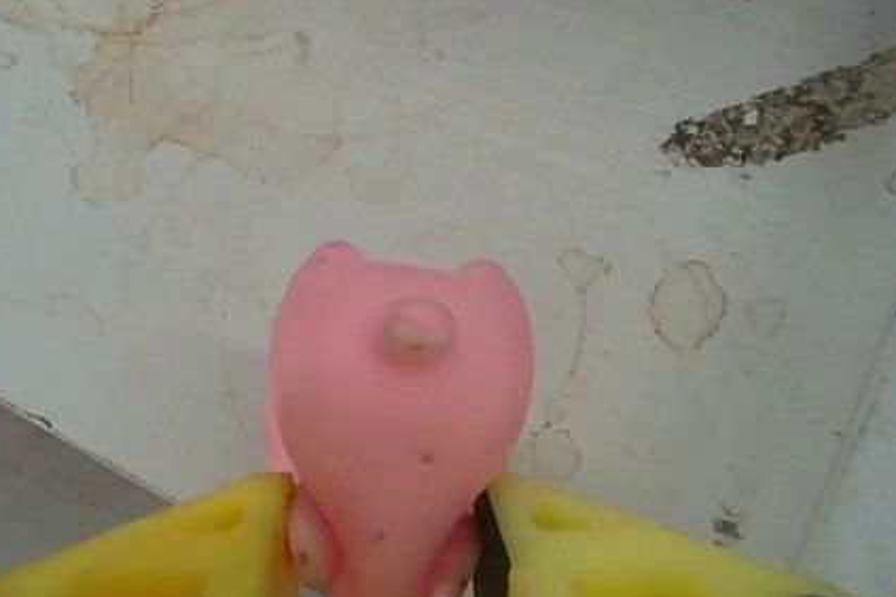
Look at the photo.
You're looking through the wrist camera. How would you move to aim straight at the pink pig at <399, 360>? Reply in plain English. Getting the TCP in line with the pink pig takes 1mm right and 24mm up.
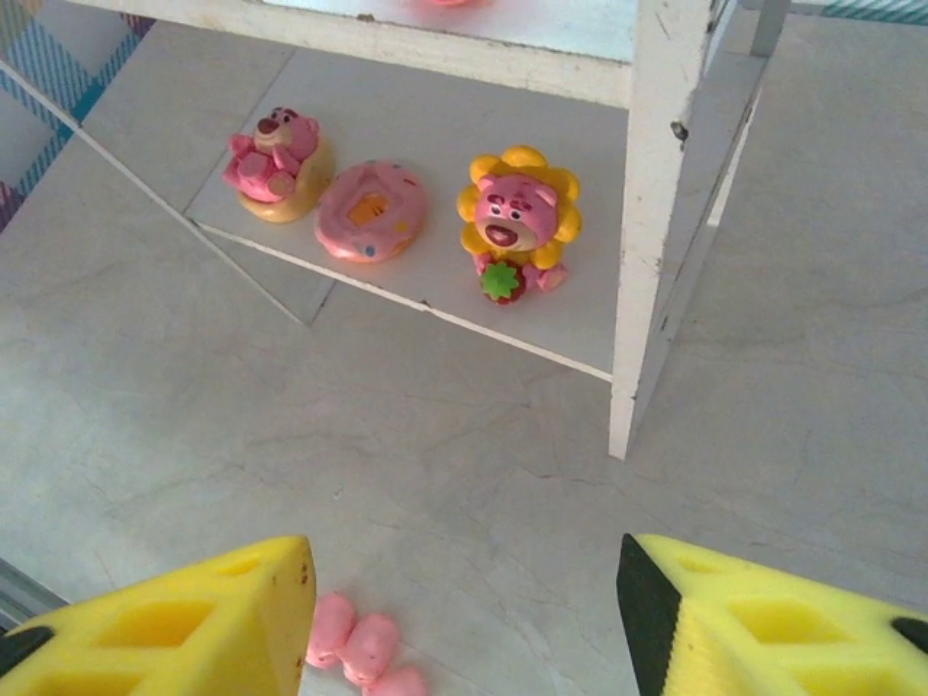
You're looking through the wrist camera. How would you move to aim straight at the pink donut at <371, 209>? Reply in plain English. Getting the TCP in line with the pink donut at <371, 209> takes 49mm left and 5mm up.
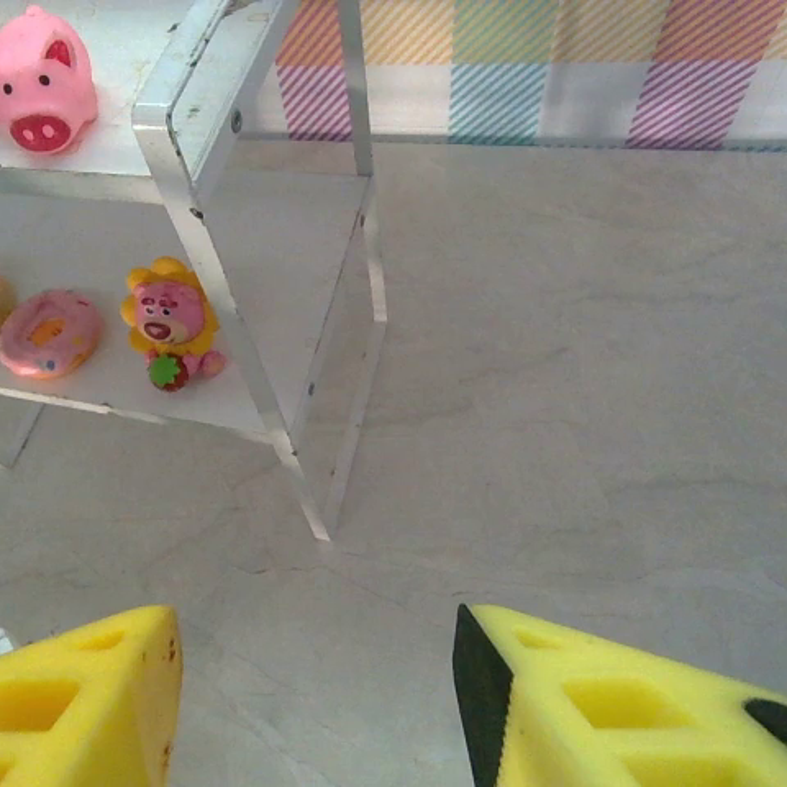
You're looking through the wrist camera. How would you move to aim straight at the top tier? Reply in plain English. Getting the TCP in line with the top tier takes 62mm left and 85mm up.
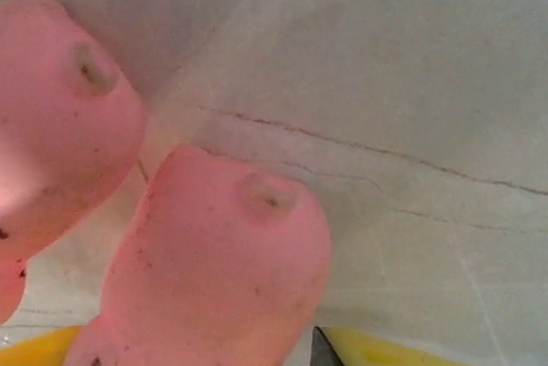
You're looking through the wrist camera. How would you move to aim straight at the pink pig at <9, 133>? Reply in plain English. Getting the TCP in line with the pink pig at <9, 133> takes 22mm left and 47mm up.
